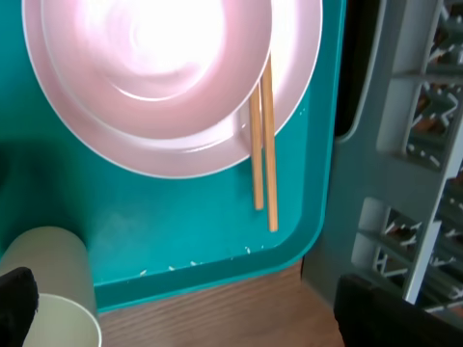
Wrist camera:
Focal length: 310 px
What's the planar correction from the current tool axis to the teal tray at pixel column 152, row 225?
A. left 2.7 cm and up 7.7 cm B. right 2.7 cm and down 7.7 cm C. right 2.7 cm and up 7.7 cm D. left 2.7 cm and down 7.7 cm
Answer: D
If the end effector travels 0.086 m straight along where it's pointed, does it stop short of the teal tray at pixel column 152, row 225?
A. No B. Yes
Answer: B
